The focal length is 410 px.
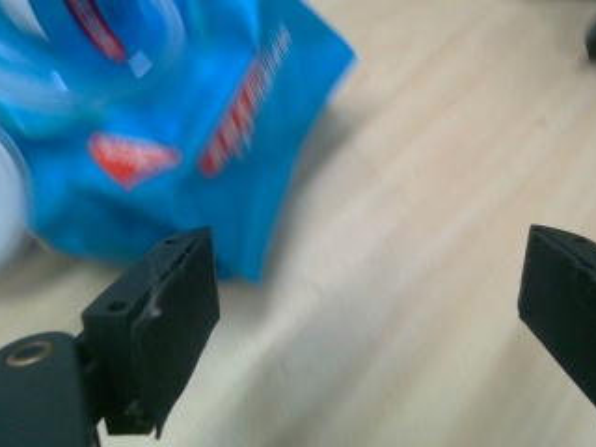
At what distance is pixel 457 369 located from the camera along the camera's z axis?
0.458 feet

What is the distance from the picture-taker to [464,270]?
0.520 feet

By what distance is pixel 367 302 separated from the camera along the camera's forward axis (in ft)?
0.502

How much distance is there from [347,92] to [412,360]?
0.453 feet

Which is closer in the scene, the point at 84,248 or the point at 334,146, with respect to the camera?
the point at 84,248

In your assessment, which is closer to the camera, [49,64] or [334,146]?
[49,64]

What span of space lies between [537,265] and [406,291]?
2.73 inches

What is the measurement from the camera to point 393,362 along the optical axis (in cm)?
14.2

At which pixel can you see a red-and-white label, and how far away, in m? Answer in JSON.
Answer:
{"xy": [129, 159], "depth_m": 0.122}

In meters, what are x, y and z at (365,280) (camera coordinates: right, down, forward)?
(0.027, 0.022, 0.158)

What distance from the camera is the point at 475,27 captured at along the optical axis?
9.46 inches

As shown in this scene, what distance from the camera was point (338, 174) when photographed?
0.603 feet

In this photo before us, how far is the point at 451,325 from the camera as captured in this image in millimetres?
148

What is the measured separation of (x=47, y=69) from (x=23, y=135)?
23 mm

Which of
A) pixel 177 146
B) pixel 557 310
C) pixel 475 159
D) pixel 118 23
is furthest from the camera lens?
pixel 475 159

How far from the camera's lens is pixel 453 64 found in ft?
0.732

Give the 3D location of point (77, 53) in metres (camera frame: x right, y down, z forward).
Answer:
(-0.075, -0.058, 0.143)

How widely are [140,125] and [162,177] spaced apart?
26mm
